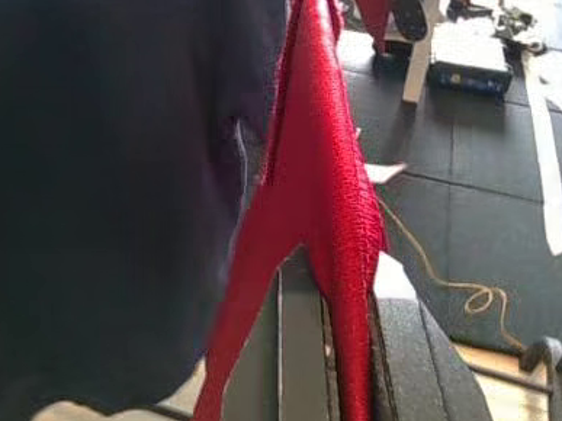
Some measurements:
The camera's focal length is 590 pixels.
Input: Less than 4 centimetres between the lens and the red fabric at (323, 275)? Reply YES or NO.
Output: NO.
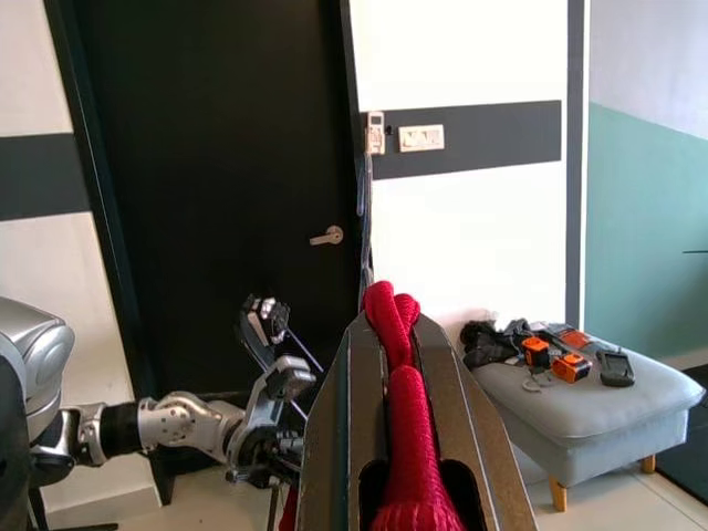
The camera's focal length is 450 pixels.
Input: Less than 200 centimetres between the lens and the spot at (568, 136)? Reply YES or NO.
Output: YES.
